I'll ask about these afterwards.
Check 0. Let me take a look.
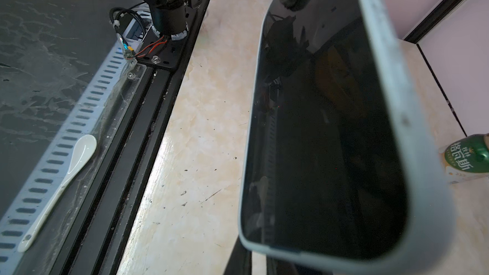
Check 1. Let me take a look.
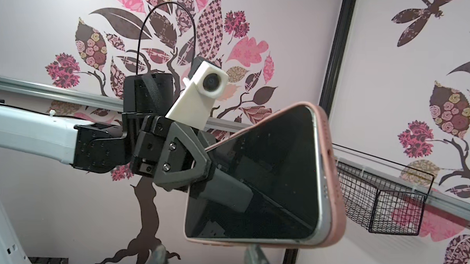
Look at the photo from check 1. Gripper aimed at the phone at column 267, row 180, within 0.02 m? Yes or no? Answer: no
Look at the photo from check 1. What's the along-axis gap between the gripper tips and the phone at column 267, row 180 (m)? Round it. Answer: 0.07
